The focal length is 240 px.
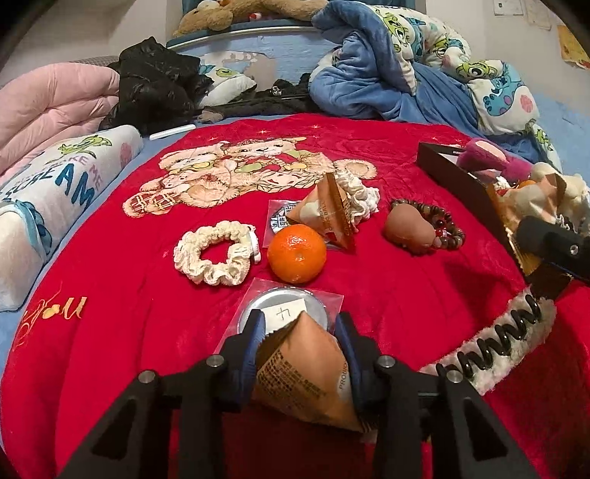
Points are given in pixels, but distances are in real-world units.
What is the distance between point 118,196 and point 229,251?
256mm

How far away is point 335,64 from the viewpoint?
2.337 feet

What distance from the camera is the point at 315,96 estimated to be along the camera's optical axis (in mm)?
740

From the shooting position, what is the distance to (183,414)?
0.152ft

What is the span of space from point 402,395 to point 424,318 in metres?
0.09

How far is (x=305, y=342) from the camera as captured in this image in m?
0.07

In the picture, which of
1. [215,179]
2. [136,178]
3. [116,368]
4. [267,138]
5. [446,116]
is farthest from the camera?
[446,116]

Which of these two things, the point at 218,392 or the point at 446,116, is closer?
the point at 218,392

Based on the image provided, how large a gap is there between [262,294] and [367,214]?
11.1cm

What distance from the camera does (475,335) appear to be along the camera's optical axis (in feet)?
0.35

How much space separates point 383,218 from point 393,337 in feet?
0.39

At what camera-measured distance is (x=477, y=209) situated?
0.22 metres

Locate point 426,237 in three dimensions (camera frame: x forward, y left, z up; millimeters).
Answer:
(160, -101, 3)

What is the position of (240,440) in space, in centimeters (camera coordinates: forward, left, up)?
(7.2, 2.5, -8.6)

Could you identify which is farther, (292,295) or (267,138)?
(267,138)

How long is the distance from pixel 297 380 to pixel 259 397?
0.03 meters

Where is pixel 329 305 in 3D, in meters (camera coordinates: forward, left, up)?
(0.136, -0.021, -0.039)

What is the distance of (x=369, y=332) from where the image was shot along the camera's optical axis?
0.12 m

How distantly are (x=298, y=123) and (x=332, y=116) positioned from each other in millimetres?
271

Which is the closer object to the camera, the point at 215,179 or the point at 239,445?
the point at 239,445

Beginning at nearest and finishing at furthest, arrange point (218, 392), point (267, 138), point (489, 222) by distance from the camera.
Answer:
1. point (218, 392)
2. point (489, 222)
3. point (267, 138)

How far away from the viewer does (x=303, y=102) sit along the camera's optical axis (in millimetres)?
846

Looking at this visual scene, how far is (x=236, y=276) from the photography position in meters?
0.14
